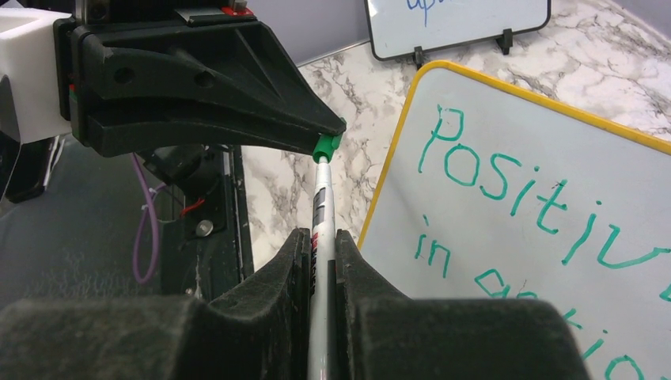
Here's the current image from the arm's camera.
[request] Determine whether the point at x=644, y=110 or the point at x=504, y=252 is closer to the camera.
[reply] The point at x=504, y=252 is closest.
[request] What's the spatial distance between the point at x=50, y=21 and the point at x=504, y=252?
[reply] They're about 30.9 cm apart.
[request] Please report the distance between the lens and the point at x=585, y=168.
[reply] About 22.6 cm from the camera.
